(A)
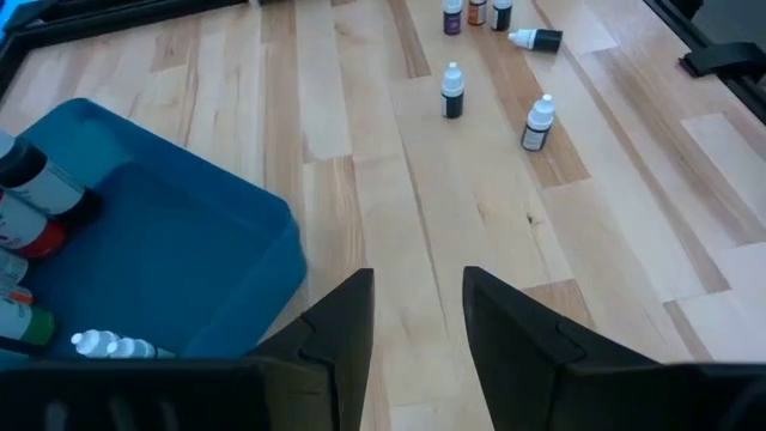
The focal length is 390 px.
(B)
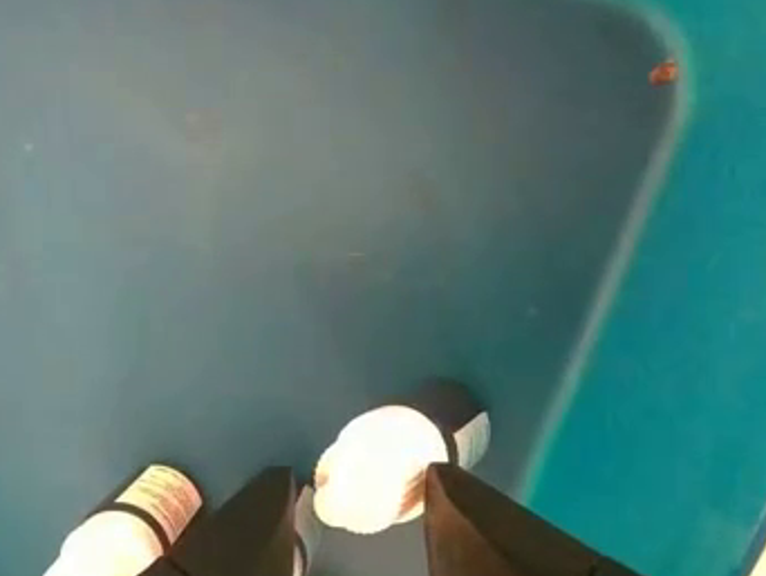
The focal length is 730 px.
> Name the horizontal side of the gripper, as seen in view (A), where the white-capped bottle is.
Right.
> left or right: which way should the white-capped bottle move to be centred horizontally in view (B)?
Right.
